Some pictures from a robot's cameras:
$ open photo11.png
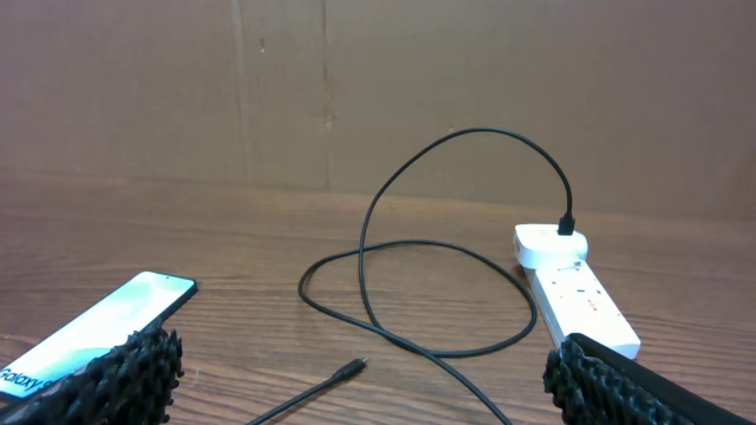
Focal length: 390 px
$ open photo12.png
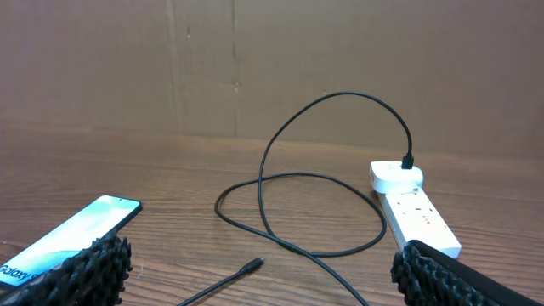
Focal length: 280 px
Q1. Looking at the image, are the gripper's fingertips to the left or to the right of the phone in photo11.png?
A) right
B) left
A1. A

